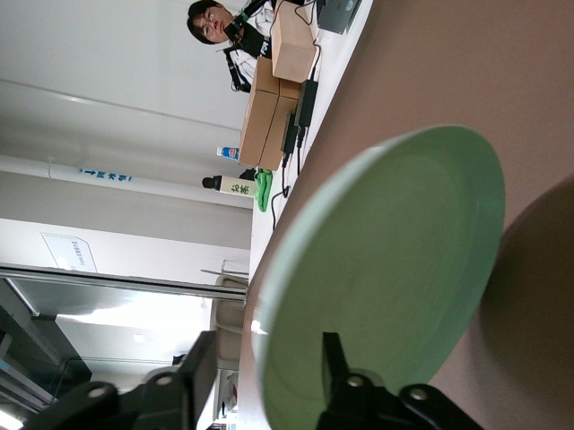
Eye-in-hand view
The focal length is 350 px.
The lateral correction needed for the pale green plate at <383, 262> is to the right.
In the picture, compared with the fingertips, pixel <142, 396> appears lower.
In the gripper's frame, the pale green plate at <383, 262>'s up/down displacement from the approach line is 0.040 m up.
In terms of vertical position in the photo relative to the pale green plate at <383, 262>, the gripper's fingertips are further down.
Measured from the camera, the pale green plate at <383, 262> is 0.174 m away.
